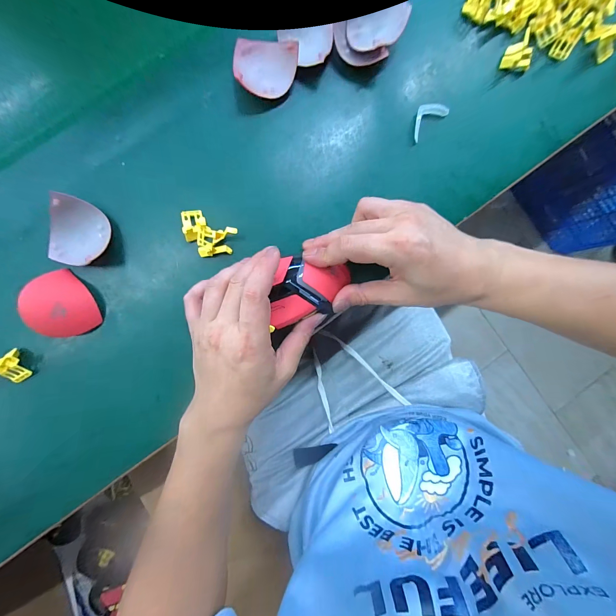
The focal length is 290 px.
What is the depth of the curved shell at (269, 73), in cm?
27.8
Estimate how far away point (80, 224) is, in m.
0.252
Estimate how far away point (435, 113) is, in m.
0.297
